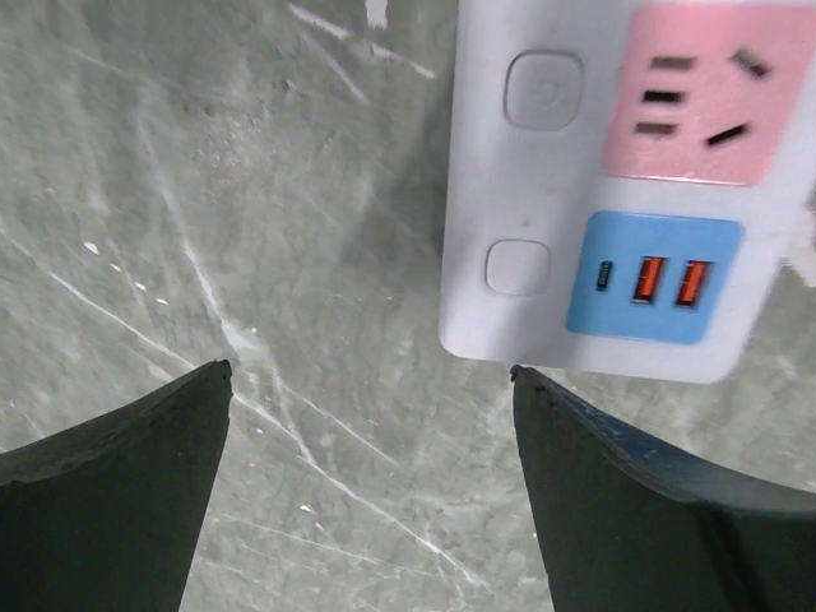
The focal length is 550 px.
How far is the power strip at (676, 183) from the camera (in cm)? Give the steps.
Actual size ≈ 7.7 cm
Opposite edges: (449, 170), (811, 192)
Apparent size = √((811 - 449)² + (192 - 170)²) = 363 px
Distance from the camera = focal length · actual size / apparent size = 550 · 7.7 / 363 = 11.7 cm
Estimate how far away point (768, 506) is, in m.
0.057
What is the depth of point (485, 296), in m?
0.142
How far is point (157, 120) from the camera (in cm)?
16.4
